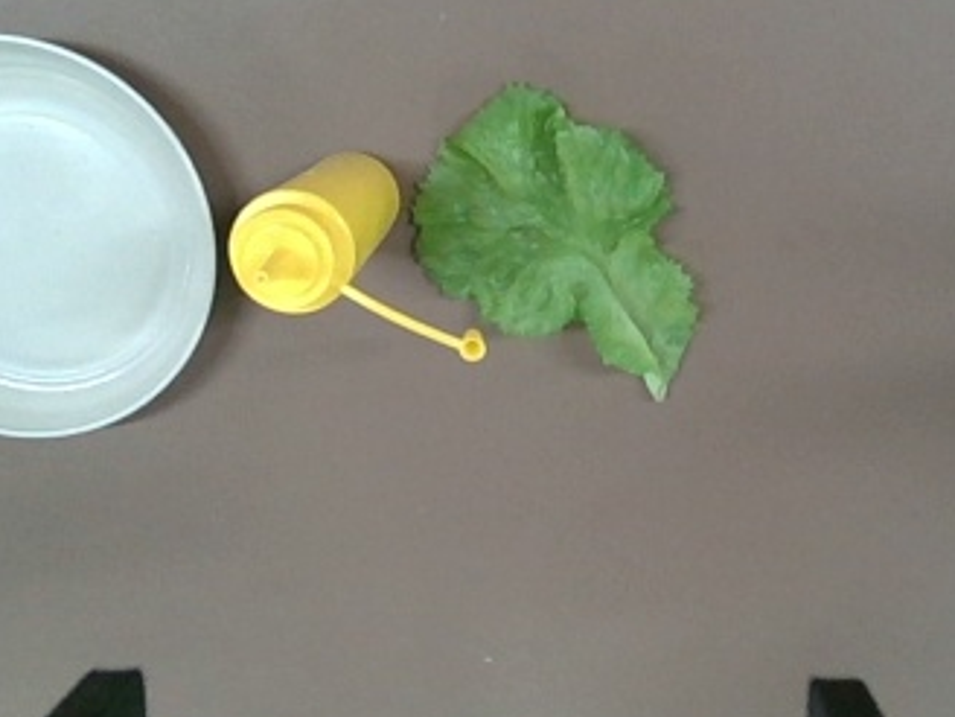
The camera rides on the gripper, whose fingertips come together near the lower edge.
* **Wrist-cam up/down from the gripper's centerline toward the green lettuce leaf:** up
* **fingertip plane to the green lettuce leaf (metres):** 0.390
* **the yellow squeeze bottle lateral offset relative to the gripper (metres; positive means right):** -0.078
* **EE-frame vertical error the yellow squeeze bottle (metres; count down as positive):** -0.053
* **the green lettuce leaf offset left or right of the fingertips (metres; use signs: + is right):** 0.003
